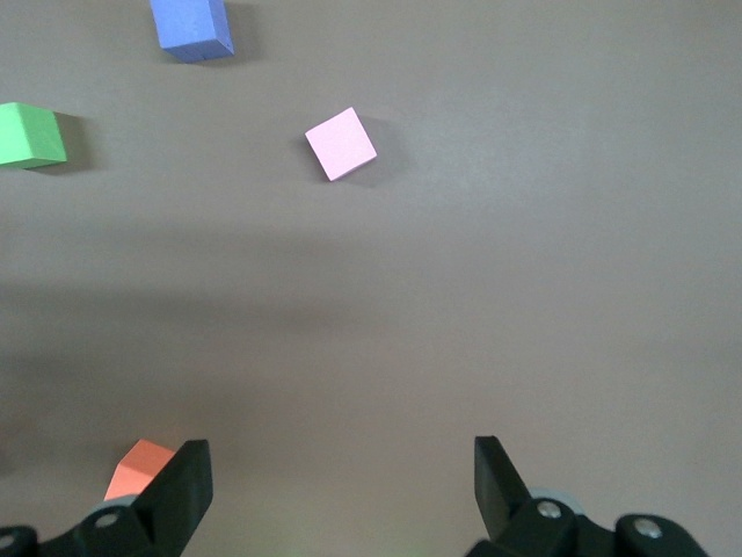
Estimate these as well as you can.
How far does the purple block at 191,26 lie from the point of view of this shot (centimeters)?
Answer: Looks like 47.5 cm.
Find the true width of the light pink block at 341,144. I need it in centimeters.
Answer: 5.9 cm wide.
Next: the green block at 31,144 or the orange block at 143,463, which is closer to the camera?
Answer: It looks like the green block is nearer.
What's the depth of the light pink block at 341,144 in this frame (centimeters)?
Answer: The depth is 49.5 cm.
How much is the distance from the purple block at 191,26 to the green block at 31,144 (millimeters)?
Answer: About 226 mm.
